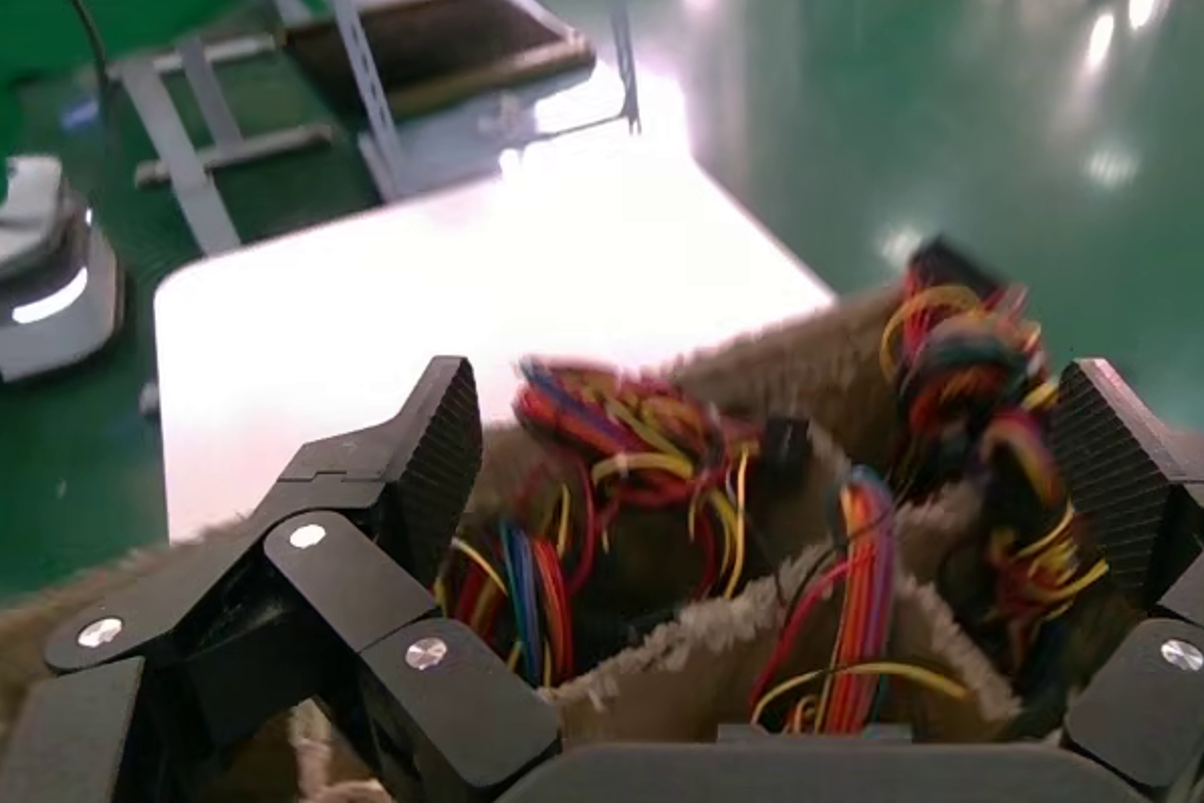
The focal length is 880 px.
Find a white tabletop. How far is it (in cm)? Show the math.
Pixel: (454, 289)
Edge pixels: (162, 411), (736, 204)
Apparent size = sqrt((736 - 162)**2 + (411 - 204)**2) = 610 px
True size ~ 57.6 cm
Distance from the camera = focal length * true size / apparent size = 880 * 57.6 / 610 = 83.1 cm
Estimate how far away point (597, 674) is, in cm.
28.4
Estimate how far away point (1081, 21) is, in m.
2.830
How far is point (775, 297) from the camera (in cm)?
81.5
